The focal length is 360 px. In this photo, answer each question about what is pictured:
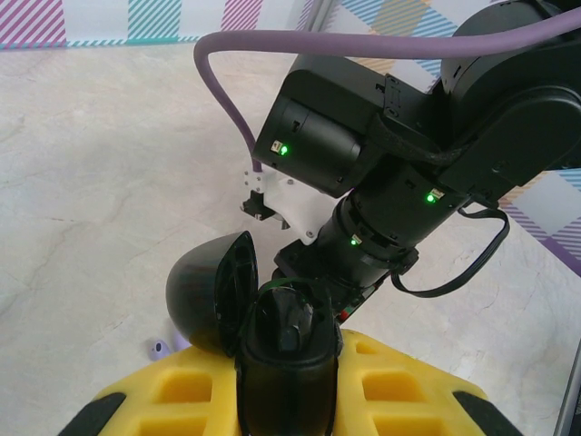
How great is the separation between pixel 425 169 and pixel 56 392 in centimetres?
27.6

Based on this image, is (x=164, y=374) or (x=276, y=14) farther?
(x=276, y=14)

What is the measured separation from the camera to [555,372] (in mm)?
414

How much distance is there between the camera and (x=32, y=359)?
0.809ft

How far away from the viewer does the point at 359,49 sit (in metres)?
0.14

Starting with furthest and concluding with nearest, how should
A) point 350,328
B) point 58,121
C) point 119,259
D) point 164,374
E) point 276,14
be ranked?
point 276,14 → point 58,121 → point 350,328 → point 119,259 → point 164,374

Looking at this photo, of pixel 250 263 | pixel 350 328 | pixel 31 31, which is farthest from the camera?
pixel 31 31

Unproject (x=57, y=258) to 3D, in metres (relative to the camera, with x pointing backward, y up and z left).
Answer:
(-0.295, -0.033, 0.190)

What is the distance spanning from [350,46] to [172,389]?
132mm

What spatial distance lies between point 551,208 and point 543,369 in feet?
1.09

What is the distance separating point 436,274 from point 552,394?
173mm

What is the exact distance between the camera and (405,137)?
0.578 ft

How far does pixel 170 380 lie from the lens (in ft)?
0.22

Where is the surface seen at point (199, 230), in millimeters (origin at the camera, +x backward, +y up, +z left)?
(-363, -11, 87)

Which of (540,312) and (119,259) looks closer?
(119,259)

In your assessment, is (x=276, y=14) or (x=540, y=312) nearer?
(x=540, y=312)

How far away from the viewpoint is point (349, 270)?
0.25m

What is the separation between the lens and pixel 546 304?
489 mm

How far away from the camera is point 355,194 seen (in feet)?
0.76

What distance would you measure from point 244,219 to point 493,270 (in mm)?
358

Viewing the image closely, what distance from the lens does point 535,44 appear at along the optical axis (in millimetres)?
135

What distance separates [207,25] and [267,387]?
2.242ft

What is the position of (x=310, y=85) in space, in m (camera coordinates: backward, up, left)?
(-0.176, 0.066, -0.013)
